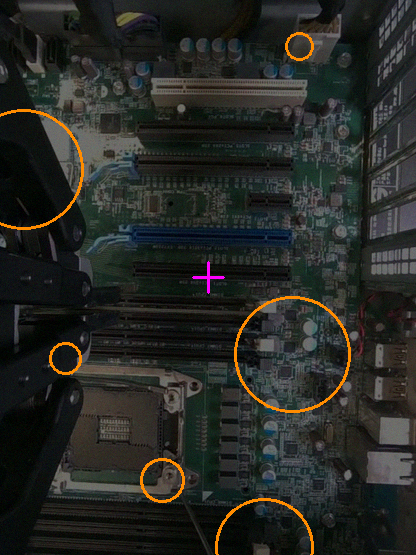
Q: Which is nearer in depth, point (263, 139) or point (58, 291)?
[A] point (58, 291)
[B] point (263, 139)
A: A
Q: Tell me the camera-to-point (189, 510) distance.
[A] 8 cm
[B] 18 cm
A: B
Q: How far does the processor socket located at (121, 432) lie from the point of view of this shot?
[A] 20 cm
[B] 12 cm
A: A
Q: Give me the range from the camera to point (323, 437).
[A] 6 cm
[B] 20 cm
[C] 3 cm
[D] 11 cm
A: B
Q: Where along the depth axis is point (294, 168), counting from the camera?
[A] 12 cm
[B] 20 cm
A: B
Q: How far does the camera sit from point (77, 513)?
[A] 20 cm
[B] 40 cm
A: A
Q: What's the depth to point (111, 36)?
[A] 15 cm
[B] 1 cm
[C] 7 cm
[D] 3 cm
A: A
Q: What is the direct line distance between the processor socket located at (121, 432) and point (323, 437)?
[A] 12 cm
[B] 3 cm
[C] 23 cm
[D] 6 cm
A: A
